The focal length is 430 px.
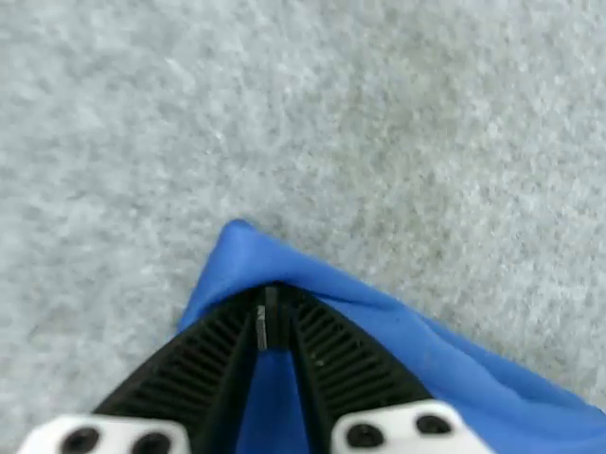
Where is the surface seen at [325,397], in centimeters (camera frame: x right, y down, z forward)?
(0.6, 3.5, 8.5)

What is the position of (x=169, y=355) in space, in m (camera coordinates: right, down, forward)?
(-0.027, 0.030, 0.096)

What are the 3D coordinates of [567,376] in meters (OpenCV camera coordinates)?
(0.110, 0.062, 0.173)

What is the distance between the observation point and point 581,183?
0.165 m

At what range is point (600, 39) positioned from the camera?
157mm

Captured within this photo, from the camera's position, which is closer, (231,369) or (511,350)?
(231,369)

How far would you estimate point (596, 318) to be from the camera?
17.3cm

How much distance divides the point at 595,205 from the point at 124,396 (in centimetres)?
17.6

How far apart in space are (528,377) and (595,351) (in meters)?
0.049

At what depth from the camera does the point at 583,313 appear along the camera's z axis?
6.77 inches

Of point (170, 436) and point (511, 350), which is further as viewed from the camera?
point (511, 350)

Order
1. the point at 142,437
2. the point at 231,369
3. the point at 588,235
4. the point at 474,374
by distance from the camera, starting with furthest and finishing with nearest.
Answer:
the point at 588,235, the point at 474,374, the point at 231,369, the point at 142,437

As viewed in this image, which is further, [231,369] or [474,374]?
[474,374]

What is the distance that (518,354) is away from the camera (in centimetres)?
16.6

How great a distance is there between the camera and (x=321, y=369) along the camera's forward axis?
9.1 cm

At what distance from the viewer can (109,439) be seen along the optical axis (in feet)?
0.235

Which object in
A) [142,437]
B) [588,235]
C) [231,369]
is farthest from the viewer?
[588,235]

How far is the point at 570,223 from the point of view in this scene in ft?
0.543

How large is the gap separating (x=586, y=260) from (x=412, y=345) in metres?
0.087

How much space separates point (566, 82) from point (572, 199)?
0.142 ft

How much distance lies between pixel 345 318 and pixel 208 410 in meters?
0.039

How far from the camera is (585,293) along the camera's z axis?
0.171 metres

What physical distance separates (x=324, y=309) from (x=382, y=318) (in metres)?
0.038
